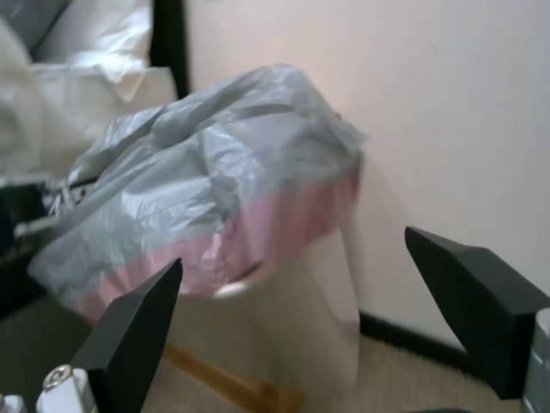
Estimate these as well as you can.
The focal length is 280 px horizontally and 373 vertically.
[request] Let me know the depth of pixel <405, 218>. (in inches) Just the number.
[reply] 25.3
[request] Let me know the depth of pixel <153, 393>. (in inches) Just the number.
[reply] 24.1
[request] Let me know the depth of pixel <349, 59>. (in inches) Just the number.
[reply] 24.6
